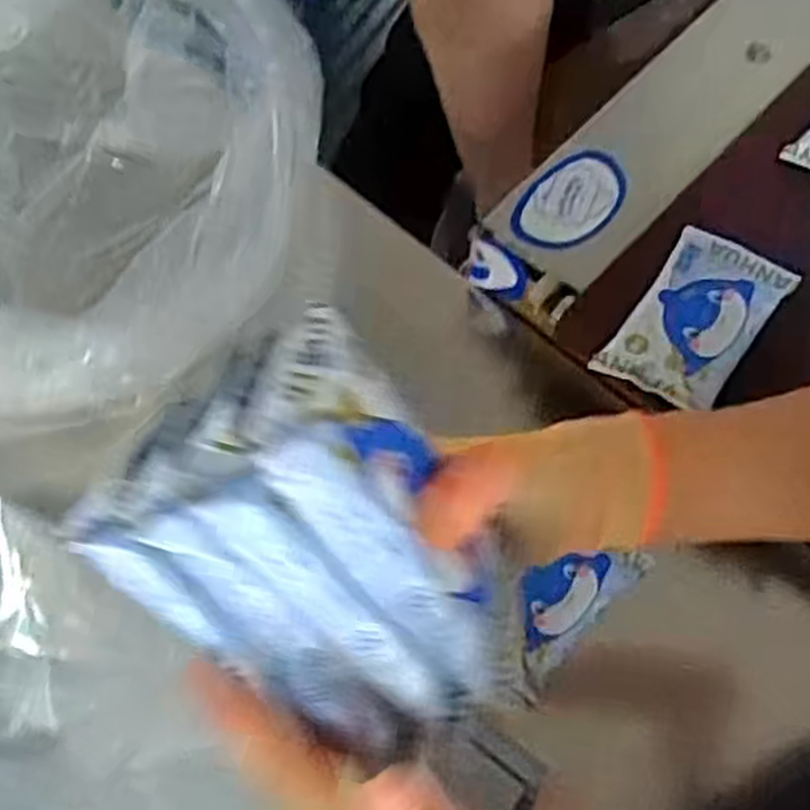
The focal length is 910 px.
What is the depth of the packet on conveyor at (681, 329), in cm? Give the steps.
Edge pixels: (746, 248), (641, 395)
Actual span ≈ 12.7 cm
Apparent span = sqrt((746 - 641)^2 + (395 - 248)^2) = 181 px
Distance from the camera = focal length * actual span / apparent span = 910 * 12.7 / 181 = 63.9 cm
